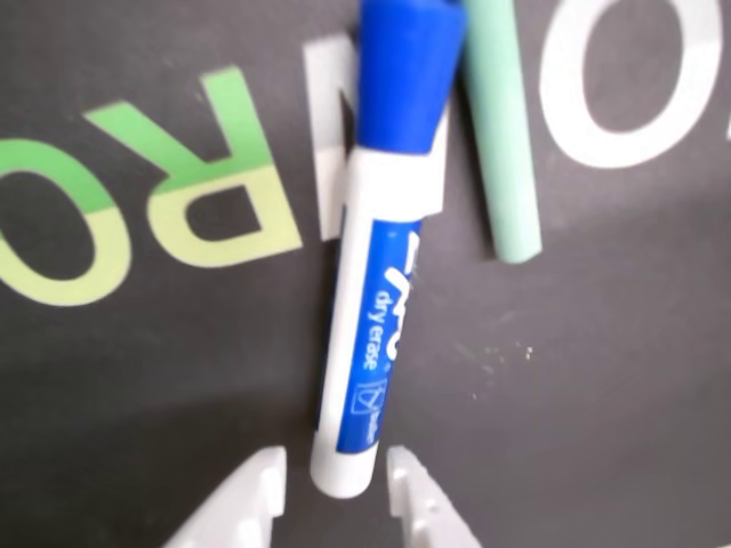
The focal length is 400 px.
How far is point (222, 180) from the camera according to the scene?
0.290ft

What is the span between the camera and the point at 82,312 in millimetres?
102

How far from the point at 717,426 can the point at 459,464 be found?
88 millimetres

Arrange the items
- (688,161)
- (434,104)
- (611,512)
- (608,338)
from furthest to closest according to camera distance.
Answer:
(611,512) → (608,338) → (688,161) → (434,104)

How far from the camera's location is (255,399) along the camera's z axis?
117 mm

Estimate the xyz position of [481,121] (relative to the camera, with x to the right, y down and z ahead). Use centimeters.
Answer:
(2.3, -3.1, 7.8)

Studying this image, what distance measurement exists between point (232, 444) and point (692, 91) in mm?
150

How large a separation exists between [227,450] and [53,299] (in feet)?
0.216

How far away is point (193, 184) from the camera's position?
0.088 meters

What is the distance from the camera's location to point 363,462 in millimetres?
107

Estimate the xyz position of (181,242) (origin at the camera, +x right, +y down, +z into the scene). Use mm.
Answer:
(-43, -9, 95)

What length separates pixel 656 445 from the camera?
13.4 centimetres

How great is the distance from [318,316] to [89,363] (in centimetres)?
6.4

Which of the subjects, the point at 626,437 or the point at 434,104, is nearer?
the point at 434,104

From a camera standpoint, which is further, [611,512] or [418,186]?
[611,512]

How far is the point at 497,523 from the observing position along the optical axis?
14.9cm

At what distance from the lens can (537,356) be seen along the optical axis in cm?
11.5

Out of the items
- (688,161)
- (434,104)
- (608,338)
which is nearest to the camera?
(434,104)

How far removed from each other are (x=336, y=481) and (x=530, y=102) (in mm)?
104

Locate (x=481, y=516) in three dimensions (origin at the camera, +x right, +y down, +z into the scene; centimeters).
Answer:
(4.3, 8.7, 14.6)

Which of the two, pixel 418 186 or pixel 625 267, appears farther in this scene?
pixel 625 267

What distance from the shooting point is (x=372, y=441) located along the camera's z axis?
0.346ft

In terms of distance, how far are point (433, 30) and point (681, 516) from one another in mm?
199
